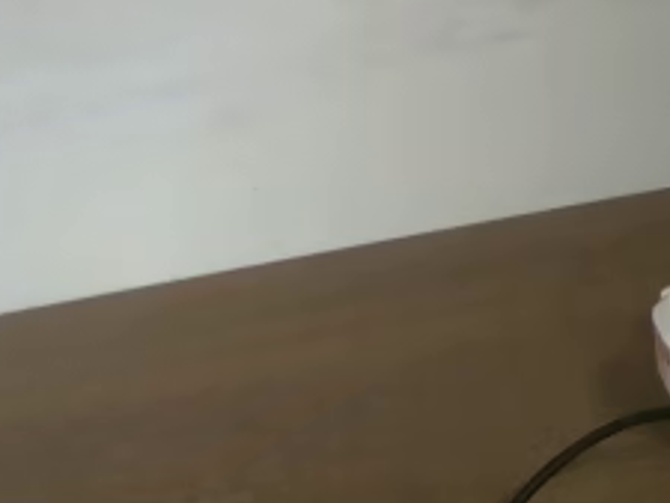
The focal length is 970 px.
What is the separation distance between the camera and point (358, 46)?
1.930ft

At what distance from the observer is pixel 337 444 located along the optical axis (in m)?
0.44

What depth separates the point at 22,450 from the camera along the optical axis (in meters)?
0.50

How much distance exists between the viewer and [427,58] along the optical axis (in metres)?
0.59

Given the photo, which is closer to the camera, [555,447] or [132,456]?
[555,447]

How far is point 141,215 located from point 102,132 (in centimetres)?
5.8

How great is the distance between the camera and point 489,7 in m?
0.58

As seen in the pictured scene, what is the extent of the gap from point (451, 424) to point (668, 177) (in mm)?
271

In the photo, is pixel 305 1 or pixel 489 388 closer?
pixel 489 388

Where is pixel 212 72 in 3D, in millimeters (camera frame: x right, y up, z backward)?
(-73, 106, -599)

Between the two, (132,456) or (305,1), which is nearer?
(132,456)

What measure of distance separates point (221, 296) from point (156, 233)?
6.7cm

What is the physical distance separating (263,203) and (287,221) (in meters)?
0.02

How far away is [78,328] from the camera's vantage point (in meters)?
0.62

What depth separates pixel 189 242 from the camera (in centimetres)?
64.4

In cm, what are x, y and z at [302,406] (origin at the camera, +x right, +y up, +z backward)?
(-1.6, -7.7, -47.7)

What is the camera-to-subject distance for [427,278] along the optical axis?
0.57 meters

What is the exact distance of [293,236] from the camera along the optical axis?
640 millimetres

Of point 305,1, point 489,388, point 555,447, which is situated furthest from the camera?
point 305,1

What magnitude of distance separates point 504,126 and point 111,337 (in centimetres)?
27.4

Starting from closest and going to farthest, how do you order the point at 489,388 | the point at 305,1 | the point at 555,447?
the point at 555,447, the point at 489,388, the point at 305,1

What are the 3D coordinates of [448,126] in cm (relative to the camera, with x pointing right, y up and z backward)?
(7.1, 7.6, -60.6)

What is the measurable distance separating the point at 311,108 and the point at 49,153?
0.552 feet
